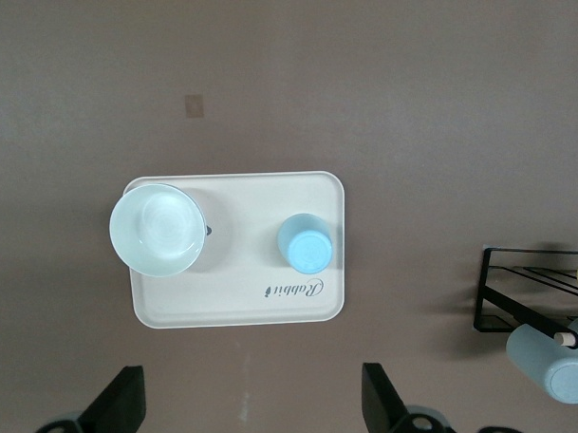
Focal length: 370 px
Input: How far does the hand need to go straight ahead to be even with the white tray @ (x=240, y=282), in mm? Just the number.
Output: 369
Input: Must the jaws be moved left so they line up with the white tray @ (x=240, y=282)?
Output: yep
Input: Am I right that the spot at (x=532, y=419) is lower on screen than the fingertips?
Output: yep
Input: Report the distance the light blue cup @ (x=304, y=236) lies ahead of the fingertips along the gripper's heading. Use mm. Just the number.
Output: 280
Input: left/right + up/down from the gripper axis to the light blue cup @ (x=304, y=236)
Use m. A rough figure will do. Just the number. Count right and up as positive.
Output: [0.04, 0.03]
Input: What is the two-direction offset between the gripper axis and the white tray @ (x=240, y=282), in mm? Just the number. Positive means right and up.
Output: [-45, -44]
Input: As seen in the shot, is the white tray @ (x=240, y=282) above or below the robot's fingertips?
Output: above
